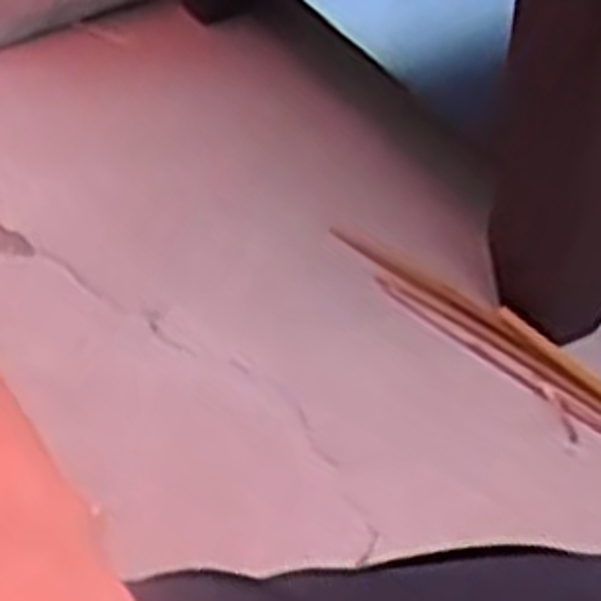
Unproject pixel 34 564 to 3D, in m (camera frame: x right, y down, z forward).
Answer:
(-0.043, 0.042, 0.215)

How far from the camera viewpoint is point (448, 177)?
4.198 ft

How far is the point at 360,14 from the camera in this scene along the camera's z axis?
1.22 metres

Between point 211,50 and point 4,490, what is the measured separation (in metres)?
1.24

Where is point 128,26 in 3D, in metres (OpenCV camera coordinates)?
(-0.189, -0.302, 1.458)

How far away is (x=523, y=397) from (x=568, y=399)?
34 millimetres

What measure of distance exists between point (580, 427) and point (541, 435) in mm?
31

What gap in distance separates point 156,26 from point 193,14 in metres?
0.05

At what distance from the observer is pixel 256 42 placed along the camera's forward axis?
1424 millimetres

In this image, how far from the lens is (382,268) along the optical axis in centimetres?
116.3

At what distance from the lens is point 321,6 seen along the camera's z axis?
127.3 centimetres

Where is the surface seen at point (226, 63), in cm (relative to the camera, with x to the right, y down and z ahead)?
(-7.8, -25.2, 141.9)

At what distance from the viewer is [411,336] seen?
112.5cm

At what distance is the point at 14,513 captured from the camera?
222 mm

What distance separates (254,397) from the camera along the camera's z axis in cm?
107.6

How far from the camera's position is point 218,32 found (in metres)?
1.44

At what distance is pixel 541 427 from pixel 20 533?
0.84 meters
